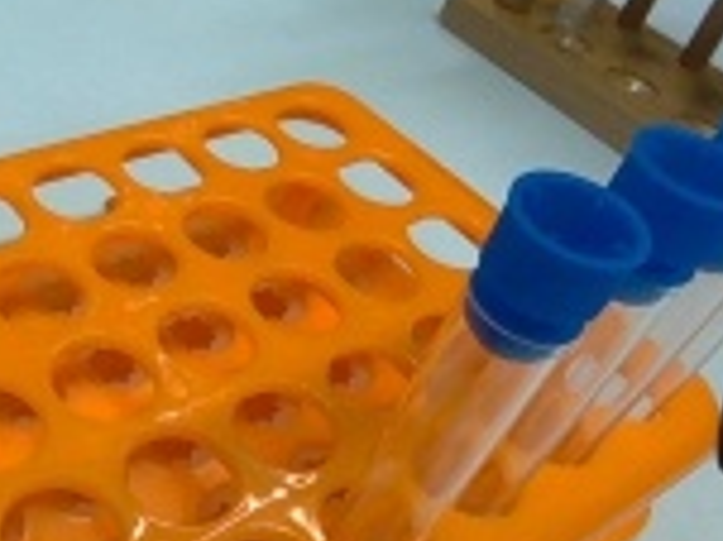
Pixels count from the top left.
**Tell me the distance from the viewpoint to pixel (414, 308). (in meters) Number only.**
0.214

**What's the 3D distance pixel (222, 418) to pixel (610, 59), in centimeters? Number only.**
27.9

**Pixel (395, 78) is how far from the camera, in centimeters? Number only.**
38.2

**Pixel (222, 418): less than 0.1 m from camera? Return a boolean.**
False

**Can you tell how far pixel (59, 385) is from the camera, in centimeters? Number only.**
17.3

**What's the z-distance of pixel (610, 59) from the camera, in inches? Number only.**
16.2

